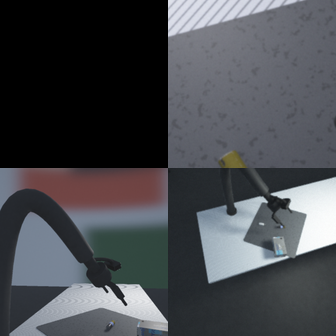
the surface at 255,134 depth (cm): 25
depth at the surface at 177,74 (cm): 28
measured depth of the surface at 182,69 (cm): 28
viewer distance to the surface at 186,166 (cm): 24
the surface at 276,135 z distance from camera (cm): 25
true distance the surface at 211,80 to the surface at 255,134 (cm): 7
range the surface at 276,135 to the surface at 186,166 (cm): 8
